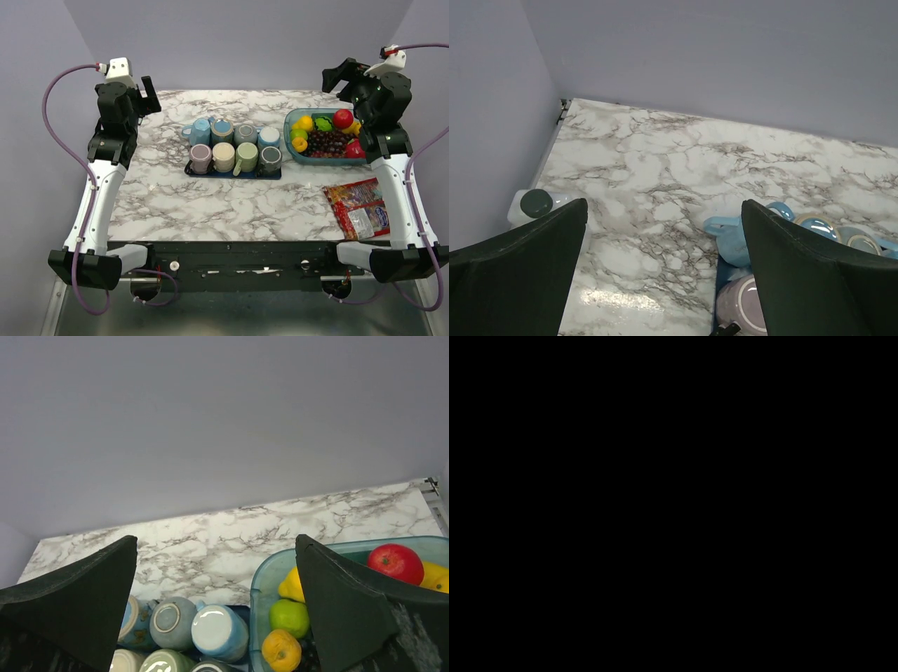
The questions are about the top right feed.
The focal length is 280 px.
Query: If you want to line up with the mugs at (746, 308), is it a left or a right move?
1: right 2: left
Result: 1
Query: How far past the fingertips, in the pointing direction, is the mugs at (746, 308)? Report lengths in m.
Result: 0.016 meters
